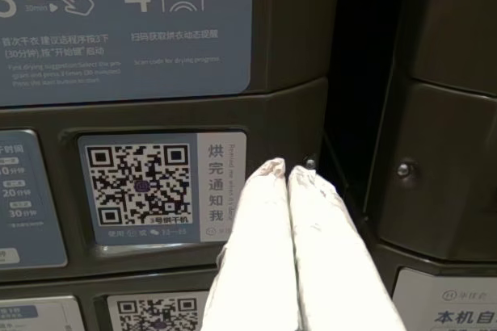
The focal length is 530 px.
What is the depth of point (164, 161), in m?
0.323
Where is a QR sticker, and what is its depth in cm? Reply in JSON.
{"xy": [138, 173], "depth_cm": 32.6}
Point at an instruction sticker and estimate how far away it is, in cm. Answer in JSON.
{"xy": [490, 321], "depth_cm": 43.1}
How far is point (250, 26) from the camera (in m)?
0.277
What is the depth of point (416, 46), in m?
0.315
